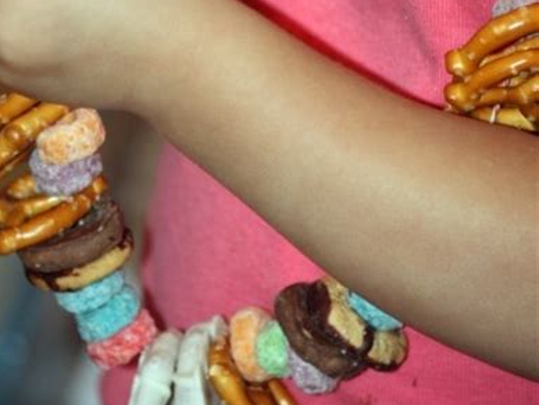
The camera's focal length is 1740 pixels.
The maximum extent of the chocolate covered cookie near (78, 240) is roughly 0.9 inches.
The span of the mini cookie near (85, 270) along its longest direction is 0.8 inches.
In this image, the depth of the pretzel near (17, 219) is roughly 14.2 inches.
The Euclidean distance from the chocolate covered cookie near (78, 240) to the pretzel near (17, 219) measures 0.5 inches.
